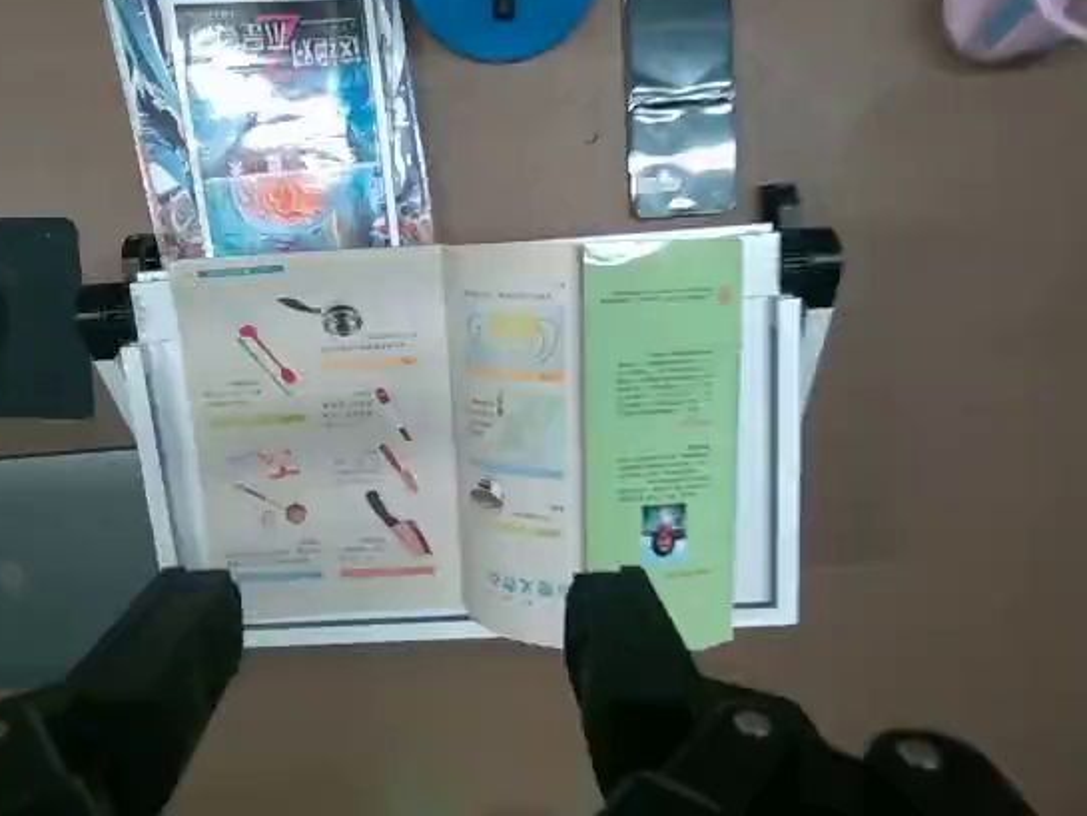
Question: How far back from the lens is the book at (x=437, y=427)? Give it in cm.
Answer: around 48 centimeters

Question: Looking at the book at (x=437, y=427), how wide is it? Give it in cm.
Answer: around 33 centimeters

